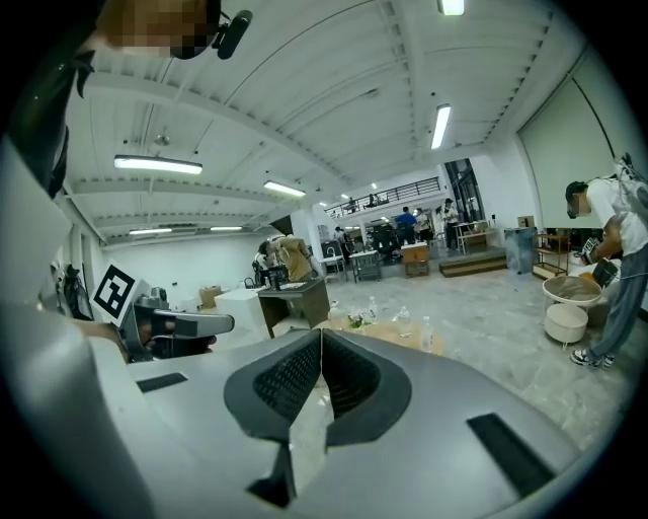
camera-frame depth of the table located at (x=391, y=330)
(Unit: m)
0.98 m or so.
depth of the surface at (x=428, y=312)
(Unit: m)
1.73 m or so.
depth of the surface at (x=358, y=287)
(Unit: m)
3.59 m or so.
